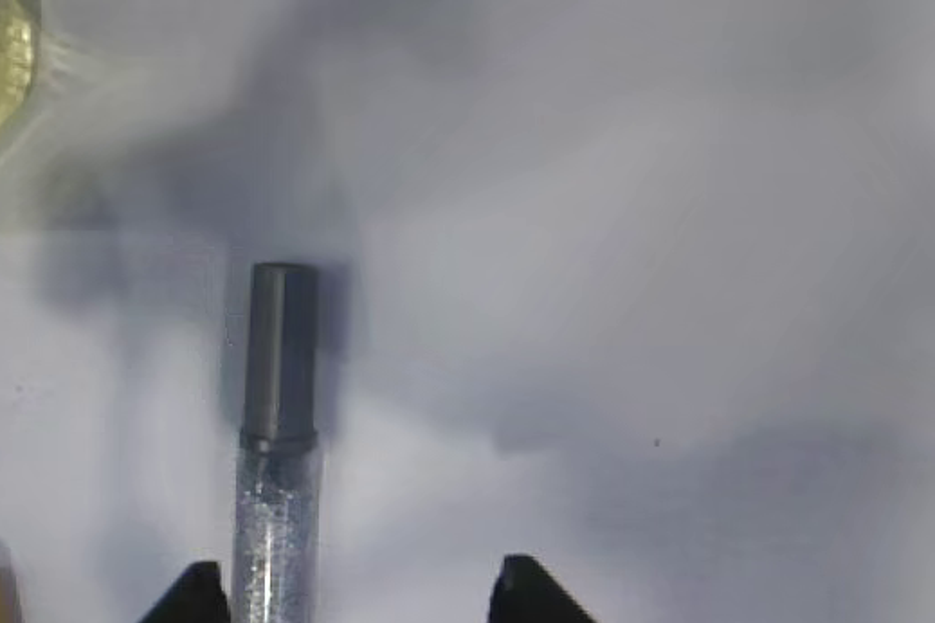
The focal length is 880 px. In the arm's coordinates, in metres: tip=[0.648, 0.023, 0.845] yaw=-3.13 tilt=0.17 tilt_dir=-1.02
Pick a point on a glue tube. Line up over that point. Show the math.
Glue tube: pixel (272, 596)
Where the gripper would land: (370, 467)
Error right in the image ≈ -0.018 m
Error up in the image ≈ -0.023 m
Image right, in the arm's axes = (cos(yaw), sin(yaw)) = (cos(-3.13), sin(-3.13)) = (-1.000, -0.012)
Image up, in the arm's axes = (-sin(yaw), cos(yaw)) = (0.012, -1.000)
Move = error right × image right + error up × image up = -0.018 × (-1.000, -0.012) + (-0.023) × (0.012, -1.000) = (0.018, 0.023) m
Goal = tip + move = (0.648, 0.023) + (0.018, 0.023) = (0.666, 0.046) m
Length of the move = √(0.018² + 0.023²) = 0.029 m
Already lined up (within 0.02 m)? 0.029 ≥ 0.02, so no
